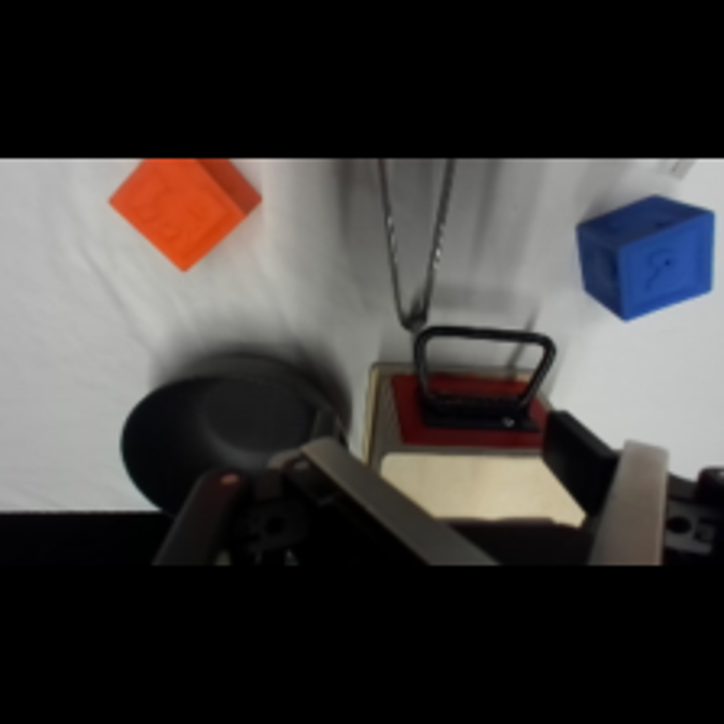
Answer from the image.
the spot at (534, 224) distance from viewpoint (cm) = 28.6
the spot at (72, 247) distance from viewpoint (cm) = 28.5
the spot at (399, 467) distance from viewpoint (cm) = 25.9
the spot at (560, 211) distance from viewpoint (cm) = 28.2
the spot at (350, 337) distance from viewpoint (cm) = 32.8
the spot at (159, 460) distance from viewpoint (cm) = 33.6
